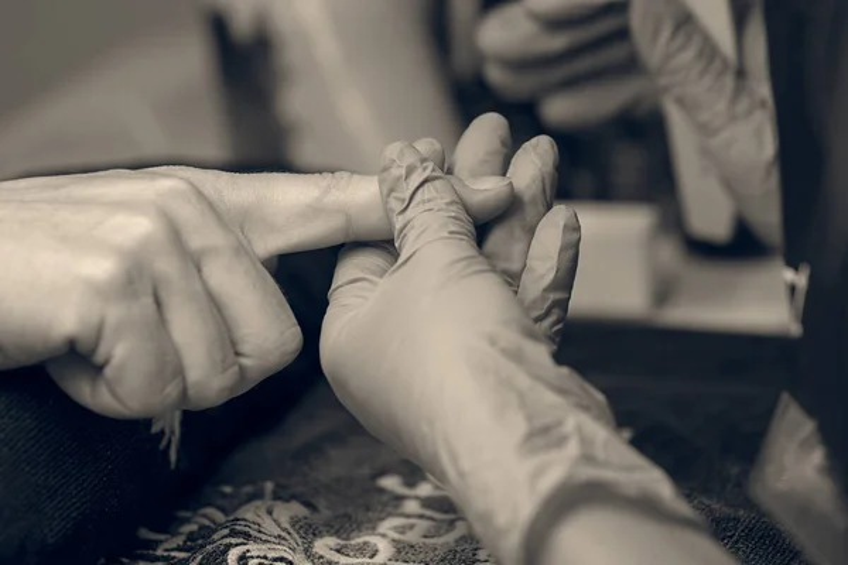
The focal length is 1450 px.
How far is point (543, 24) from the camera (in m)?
0.739
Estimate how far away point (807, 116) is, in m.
0.520
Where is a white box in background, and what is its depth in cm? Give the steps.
Pixel: (619, 262)
Endpoints: (615, 318), (622, 204)
Apparent size = √((622 − 615)² + (318 − 204)²) = 114 px
Real size ≈ 6.5 cm
Distance from the camera = focal length × real size / apparent size = 1450 × 6.5 / 114 = 82.7 cm
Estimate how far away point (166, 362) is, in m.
0.459
